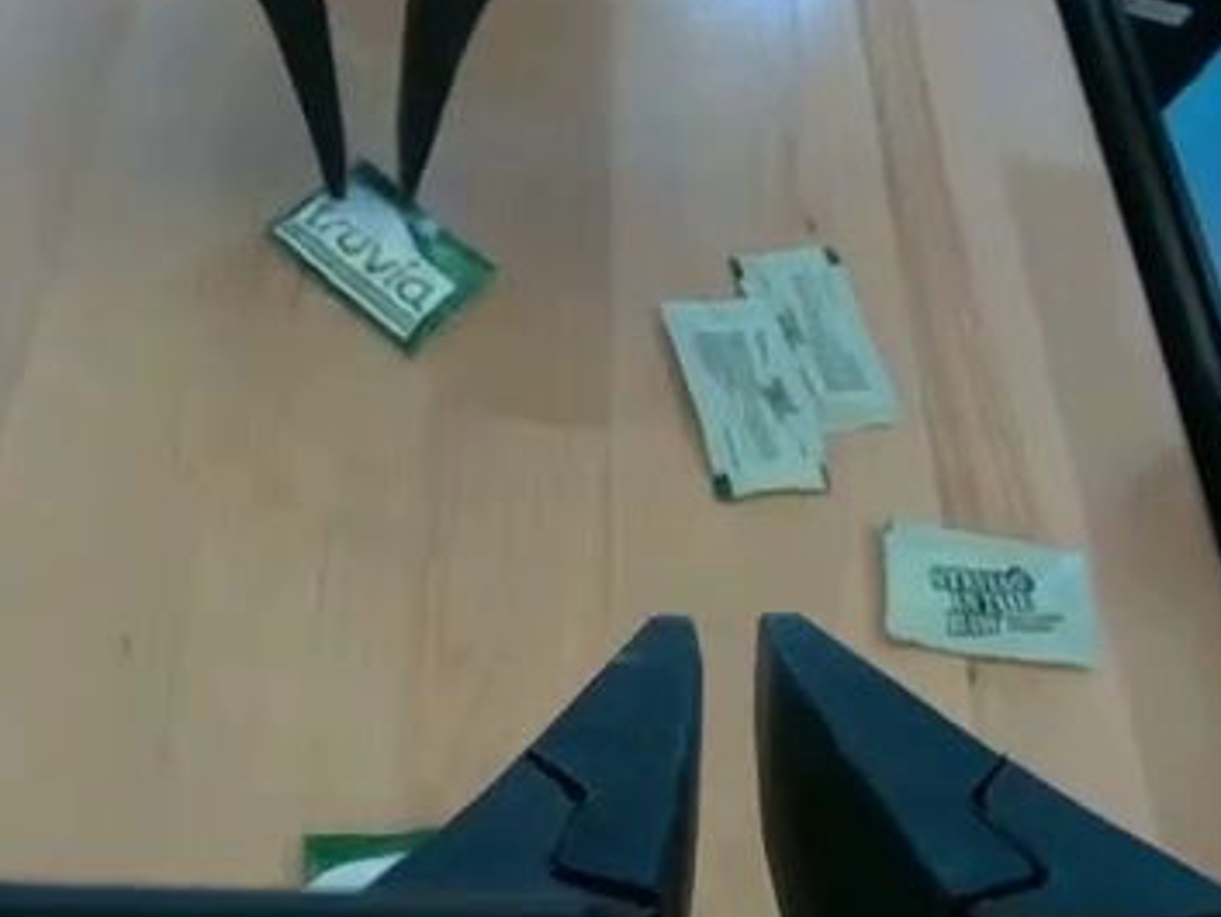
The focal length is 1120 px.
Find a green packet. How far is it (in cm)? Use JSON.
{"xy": [396, 264], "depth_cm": 29.9}
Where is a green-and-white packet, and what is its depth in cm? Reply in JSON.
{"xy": [987, 596], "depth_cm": 29.6}
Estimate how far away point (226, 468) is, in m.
0.26
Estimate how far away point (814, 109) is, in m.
0.38
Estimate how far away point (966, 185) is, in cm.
37.9
